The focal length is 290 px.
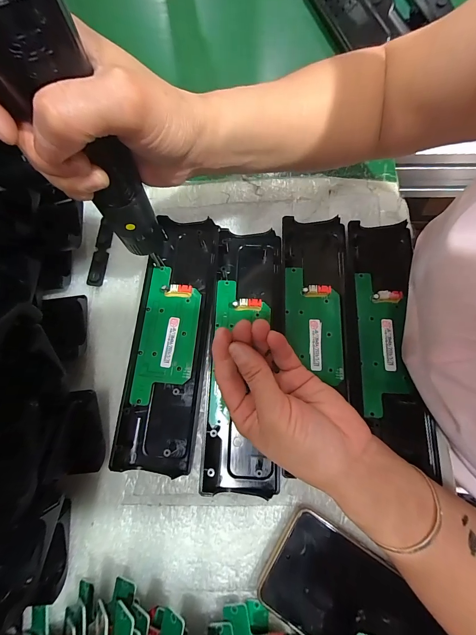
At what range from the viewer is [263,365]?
0.193 metres

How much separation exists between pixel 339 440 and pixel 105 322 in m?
0.246

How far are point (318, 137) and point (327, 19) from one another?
0.329 meters

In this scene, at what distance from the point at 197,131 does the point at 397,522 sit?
0.868ft

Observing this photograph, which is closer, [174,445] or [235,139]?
[235,139]

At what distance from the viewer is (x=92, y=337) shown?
0.973 ft

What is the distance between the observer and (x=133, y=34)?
2.544 feet

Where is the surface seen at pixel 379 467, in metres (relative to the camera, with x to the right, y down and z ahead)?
(0.090, 0.095, 0.180)

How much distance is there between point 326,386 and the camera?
0.696 ft

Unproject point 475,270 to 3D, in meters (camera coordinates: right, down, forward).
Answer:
(0.124, -0.025, 0.150)

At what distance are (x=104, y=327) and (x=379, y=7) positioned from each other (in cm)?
51.0

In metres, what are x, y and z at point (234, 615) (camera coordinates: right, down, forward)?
(-0.003, 0.230, 0.221)

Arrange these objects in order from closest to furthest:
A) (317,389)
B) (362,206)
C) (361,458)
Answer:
(361,458) < (317,389) < (362,206)

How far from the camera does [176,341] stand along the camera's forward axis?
0.279 meters

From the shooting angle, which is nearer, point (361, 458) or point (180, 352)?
point (361, 458)

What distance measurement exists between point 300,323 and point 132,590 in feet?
0.845

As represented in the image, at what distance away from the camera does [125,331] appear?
29.3 cm

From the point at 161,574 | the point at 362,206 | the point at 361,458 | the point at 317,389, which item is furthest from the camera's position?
the point at 362,206

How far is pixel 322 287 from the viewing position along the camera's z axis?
28.3 centimetres

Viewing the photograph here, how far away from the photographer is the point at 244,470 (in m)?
0.254

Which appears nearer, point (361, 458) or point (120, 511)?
point (361, 458)

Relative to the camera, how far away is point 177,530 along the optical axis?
24.7 cm

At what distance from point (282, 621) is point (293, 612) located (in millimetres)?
13
